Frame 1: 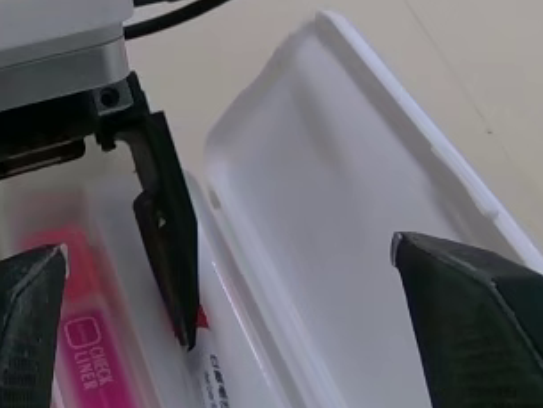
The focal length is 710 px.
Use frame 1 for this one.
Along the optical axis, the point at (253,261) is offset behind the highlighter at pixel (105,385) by 4.8 cm.
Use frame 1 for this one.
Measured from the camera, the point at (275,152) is 27.5 cm away.
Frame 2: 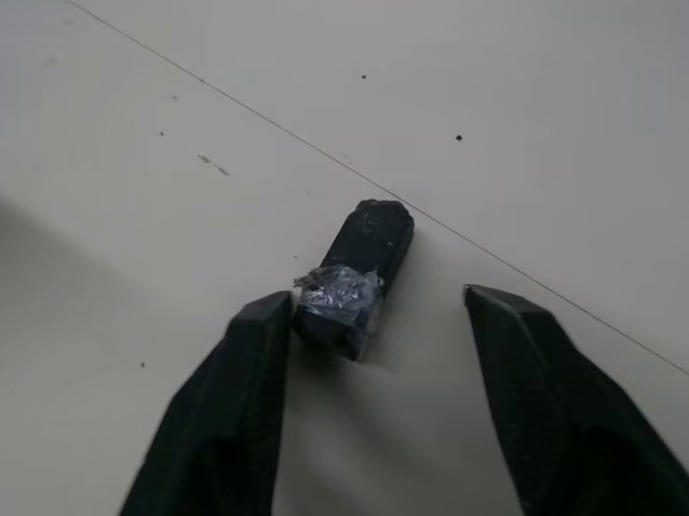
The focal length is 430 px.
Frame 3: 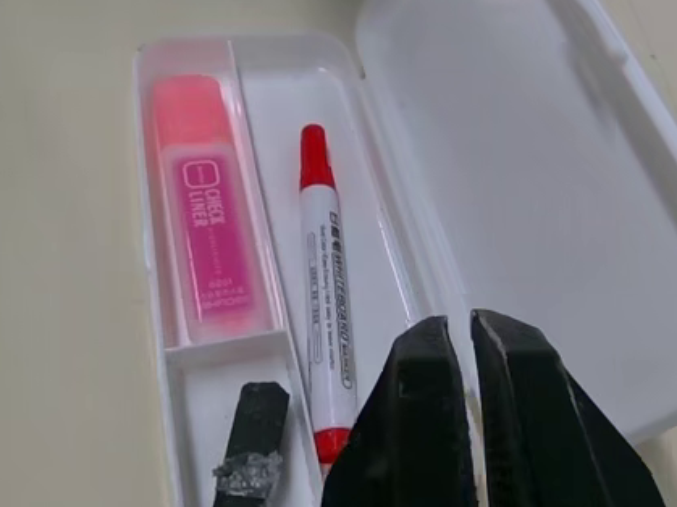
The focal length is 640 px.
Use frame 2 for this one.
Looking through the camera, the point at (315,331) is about 8.8 cm away.
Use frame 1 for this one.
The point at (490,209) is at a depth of 20.5 cm.
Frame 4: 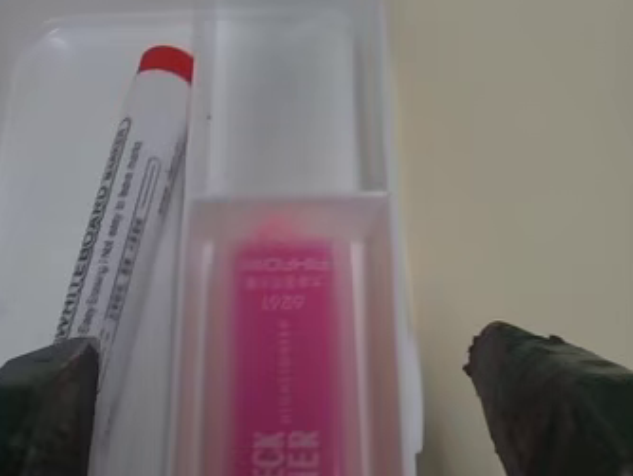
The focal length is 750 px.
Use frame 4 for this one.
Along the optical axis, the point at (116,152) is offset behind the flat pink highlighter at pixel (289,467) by 3.2 cm.
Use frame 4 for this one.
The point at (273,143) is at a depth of 15.9 cm.
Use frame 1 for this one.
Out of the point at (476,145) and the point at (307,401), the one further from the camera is the point at (476,145).
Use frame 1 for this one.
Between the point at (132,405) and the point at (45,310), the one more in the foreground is the point at (45,310).
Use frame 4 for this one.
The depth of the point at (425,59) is 17.2 cm.
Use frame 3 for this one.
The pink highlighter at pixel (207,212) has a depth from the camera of 21.9 cm.
